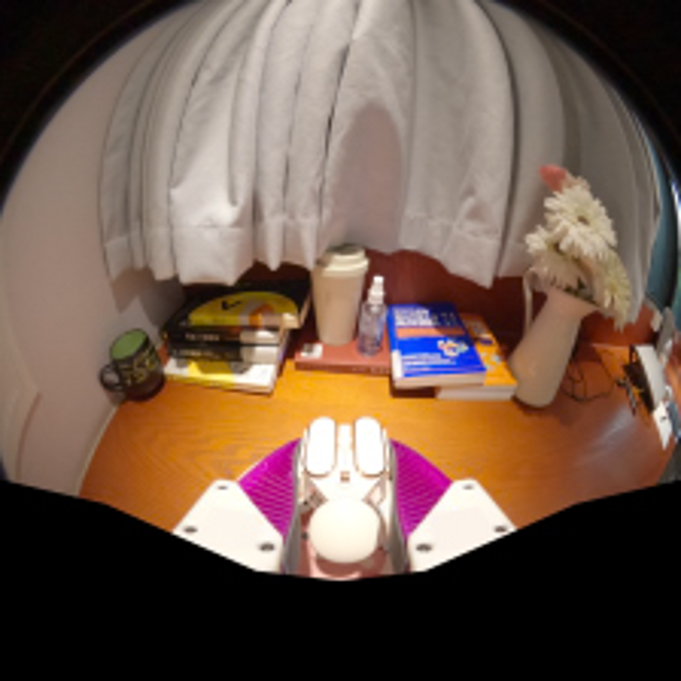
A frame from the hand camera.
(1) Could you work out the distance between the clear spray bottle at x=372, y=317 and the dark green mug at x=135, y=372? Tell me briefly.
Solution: Somewhere around 0.397 m.
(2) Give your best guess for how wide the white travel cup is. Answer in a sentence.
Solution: It's about 0.072 m across.
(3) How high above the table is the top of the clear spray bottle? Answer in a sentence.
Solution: It reaches 0.156 m.
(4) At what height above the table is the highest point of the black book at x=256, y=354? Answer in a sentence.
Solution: Its top is 0.059 m up.
